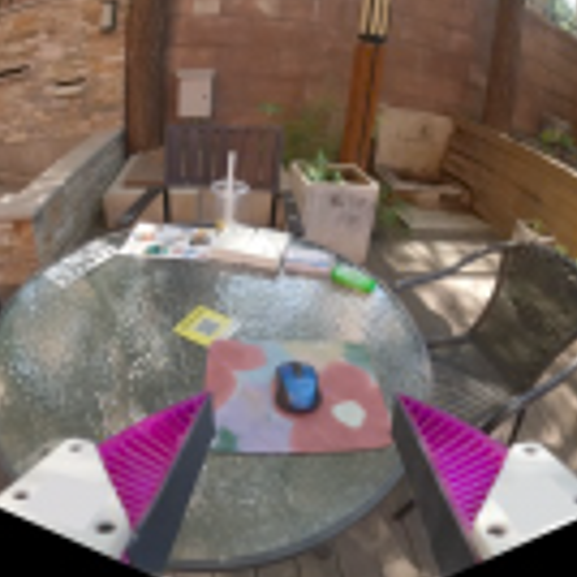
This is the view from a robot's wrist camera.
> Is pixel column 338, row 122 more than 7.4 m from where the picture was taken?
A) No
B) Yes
A)
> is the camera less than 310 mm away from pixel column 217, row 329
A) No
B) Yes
A)
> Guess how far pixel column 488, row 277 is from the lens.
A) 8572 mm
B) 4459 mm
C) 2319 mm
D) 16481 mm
C)
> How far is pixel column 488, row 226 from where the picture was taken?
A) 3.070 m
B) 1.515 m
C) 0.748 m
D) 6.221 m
A)
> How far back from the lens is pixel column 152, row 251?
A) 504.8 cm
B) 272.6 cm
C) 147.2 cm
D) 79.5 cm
D)
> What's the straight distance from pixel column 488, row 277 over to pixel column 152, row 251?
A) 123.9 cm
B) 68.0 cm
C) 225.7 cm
C)
